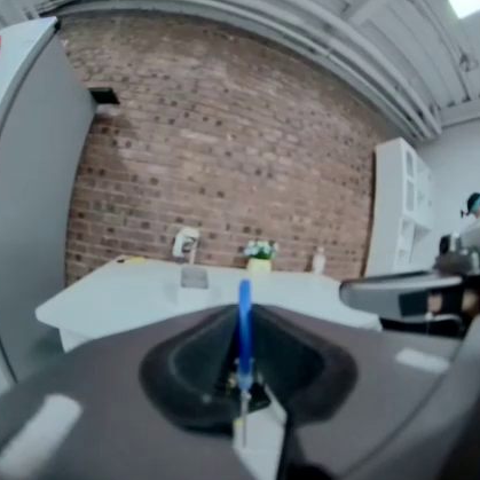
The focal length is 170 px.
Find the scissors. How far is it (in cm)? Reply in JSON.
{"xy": [243, 320], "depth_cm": 10.3}
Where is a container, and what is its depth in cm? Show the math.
Location: (194, 278)
Edges: (178, 288), (209, 288)
Size in pixels = 209 - 178 = 31 px
True size ≈ 8.4 cm
Depth = focal length × true size / size in pixels = 170 × 8.4 / 31 = 46.1 cm
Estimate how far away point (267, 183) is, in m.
1.013
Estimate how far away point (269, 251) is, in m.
0.896
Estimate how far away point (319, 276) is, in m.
0.996
